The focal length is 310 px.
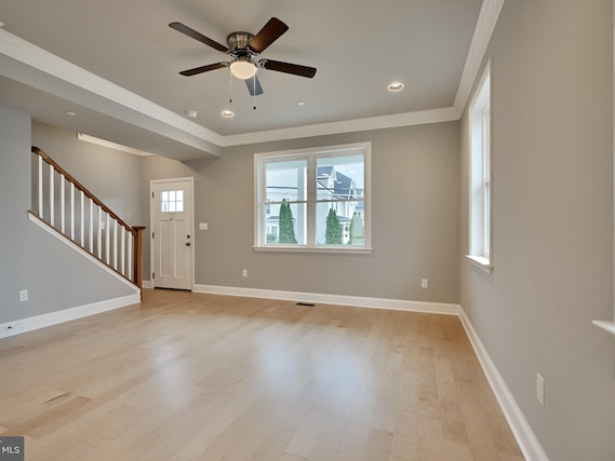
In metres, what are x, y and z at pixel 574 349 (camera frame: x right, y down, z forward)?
(0.99, 0.44, 1.19)

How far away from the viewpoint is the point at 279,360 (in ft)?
8.90

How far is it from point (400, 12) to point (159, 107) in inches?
121

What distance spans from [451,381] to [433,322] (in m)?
1.59

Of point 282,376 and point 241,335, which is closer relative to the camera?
point 282,376

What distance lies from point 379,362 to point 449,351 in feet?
2.49

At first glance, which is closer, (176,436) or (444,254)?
(176,436)

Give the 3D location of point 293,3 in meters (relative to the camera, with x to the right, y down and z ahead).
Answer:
(-0.10, -1.62, 2.20)

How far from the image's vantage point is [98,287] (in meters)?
4.21

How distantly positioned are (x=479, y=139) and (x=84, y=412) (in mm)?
3987

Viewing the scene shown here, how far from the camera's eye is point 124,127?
148 inches

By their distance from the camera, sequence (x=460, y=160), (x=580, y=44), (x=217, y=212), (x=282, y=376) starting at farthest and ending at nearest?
(x=217, y=212)
(x=460, y=160)
(x=282, y=376)
(x=580, y=44)

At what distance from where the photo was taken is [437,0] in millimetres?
2189

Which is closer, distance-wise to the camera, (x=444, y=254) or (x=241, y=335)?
(x=241, y=335)

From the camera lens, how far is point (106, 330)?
341 cm

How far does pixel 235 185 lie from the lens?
5349mm

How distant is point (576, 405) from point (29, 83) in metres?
4.24

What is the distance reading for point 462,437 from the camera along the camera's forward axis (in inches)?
68.0

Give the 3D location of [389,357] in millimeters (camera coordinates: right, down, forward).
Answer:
(728, 1141, 2793)

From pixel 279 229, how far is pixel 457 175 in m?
2.75

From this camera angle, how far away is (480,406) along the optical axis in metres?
2.04

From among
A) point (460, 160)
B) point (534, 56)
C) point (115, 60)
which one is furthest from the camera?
point (460, 160)

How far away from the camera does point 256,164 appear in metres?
5.19
